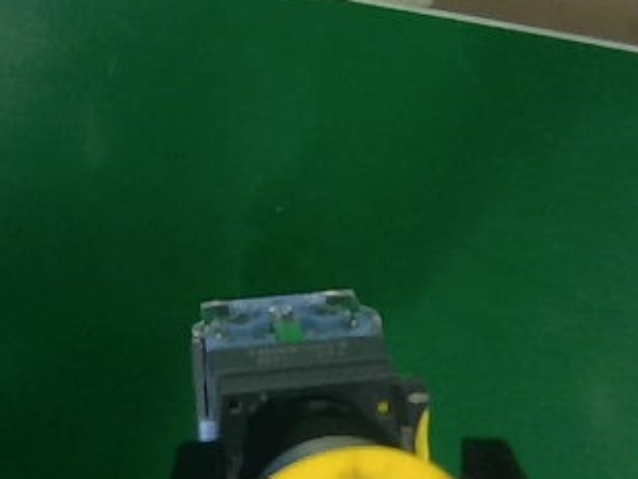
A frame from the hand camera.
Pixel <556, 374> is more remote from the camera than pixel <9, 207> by 35 mm.
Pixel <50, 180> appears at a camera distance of 211 mm.
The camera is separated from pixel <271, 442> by 151 mm.
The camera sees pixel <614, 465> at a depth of 253 mm.
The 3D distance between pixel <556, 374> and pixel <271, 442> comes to 115 mm.
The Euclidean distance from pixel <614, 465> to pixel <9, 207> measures 163 mm.
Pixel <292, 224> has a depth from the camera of 223 mm.
